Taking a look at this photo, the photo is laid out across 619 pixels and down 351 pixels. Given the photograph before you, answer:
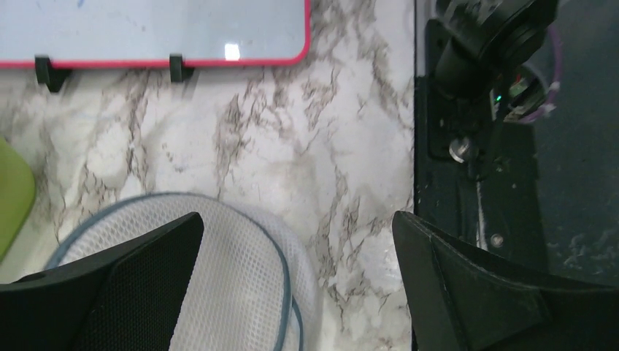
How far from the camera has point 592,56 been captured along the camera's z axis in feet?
1.239

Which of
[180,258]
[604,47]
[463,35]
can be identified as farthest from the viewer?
[604,47]

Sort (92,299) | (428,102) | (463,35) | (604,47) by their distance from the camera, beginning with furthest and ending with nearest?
(604,47) → (428,102) → (463,35) → (92,299)

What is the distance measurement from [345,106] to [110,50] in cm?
27.0

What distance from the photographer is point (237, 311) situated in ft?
0.777

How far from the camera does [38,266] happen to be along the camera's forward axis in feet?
0.990

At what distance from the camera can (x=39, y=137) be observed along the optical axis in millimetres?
356

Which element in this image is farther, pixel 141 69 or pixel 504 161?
pixel 141 69

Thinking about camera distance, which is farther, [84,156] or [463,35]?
[84,156]

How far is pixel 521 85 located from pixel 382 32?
0.178 m

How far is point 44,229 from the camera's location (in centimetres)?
31.5

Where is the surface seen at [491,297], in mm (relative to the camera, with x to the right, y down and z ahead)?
(40, 26, 69)

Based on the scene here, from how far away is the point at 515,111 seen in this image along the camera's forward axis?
35.4cm

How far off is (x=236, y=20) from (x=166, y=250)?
0.317m

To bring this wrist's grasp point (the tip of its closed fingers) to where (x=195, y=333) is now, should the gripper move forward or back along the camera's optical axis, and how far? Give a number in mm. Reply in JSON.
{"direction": "forward", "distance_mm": 62}

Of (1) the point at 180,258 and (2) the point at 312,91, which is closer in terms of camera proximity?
(1) the point at 180,258

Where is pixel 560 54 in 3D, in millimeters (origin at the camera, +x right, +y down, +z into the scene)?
(302, -152, 380)

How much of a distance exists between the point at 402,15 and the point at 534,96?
0.192m

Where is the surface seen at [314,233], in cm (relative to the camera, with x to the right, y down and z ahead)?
(0.2, 5.3, 31.0)

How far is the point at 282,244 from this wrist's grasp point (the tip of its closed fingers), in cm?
13.0

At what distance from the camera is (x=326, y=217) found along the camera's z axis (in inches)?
12.44

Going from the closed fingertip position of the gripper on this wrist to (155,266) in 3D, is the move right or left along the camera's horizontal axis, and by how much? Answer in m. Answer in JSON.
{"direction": "left", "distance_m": 0.044}

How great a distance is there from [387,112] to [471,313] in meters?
0.307

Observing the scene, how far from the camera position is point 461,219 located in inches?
12.30

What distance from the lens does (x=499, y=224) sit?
307 mm

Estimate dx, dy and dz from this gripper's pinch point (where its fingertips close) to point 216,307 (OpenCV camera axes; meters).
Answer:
(-0.062, 0.074, 0.078)

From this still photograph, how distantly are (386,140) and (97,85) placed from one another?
35.3cm
